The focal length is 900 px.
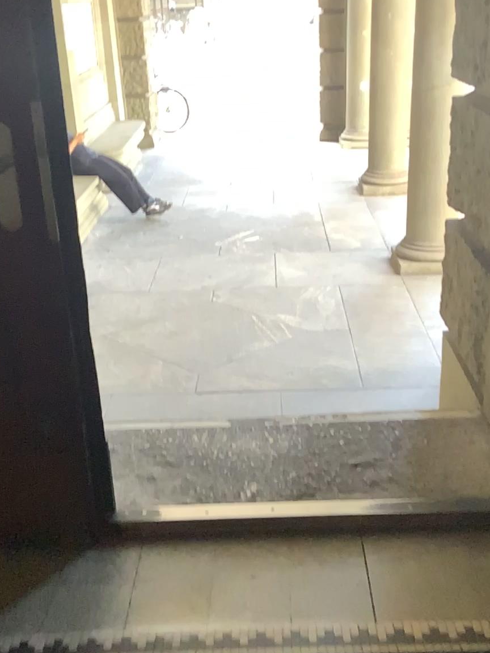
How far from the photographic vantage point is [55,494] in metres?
2.37

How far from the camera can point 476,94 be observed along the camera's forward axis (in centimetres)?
327

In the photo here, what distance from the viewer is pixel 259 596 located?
2245 mm

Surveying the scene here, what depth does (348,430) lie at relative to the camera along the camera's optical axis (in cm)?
304

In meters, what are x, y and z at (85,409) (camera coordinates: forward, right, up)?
(2.33, -0.41, -0.21)

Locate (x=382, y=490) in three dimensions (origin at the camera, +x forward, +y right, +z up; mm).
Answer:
(2603, 401, -477)

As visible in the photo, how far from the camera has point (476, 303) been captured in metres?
3.36

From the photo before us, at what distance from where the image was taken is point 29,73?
2017 millimetres

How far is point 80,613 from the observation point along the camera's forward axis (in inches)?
87.5

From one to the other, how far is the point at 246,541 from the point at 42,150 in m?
1.16

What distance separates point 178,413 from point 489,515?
2707mm

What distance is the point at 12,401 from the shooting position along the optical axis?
7.45ft

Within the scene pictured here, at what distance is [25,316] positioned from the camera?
219 cm

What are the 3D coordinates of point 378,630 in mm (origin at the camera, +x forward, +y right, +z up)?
(2087, 314, -715)
